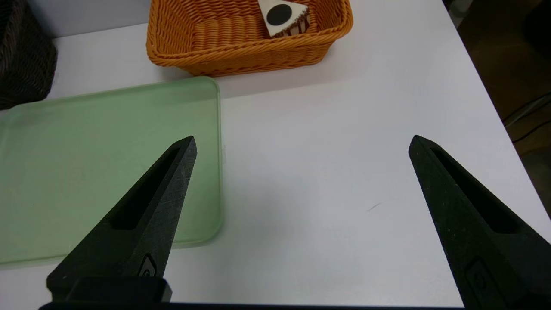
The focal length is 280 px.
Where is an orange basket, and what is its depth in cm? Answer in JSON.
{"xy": [209, 39], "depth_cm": 50.0}
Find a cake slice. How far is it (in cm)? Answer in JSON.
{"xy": [286, 15], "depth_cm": 42.5}
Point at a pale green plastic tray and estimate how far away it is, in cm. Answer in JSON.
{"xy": [83, 142], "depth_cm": 44.8}
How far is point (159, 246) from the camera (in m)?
0.08
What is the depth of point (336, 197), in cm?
37.3
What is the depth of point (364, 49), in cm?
47.0
